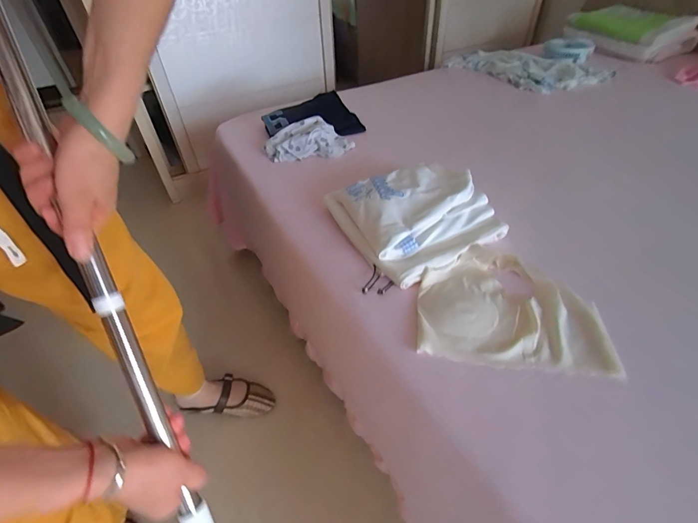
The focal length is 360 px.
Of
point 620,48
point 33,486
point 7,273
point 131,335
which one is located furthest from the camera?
point 620,48

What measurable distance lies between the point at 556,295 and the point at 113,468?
1.958 ft

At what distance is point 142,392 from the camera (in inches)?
14.06

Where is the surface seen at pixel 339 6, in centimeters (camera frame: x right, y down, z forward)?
(-6.1, -169.0, 237.6)

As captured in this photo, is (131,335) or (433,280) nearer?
(131,335)

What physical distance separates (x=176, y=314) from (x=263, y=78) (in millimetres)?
1137

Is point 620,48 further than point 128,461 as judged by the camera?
Yes

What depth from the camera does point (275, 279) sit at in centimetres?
100.2

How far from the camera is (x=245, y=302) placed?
163.9 cm

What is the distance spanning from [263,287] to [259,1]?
1131 millimetres

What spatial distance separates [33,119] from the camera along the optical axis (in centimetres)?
32.0

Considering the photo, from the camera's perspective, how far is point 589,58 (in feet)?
4.62

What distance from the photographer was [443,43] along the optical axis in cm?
182.2

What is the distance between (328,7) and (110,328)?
1.60 m

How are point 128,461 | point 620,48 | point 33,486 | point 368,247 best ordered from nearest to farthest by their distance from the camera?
point 33,486 → point 128,461 → point 368,247 → point 620,48

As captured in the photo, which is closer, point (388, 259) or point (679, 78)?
point (388, 259)

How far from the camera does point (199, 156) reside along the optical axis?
5.068 ft

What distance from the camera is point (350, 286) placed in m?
0.62

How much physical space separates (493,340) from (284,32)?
4.728ft

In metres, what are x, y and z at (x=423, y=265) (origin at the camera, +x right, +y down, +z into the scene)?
(0.121, 0.006, 0.583)

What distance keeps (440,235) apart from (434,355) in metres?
0.23

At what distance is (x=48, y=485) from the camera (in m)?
0.27

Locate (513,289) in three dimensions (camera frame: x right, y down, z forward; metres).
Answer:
(0.268, 0.045, 0.584)
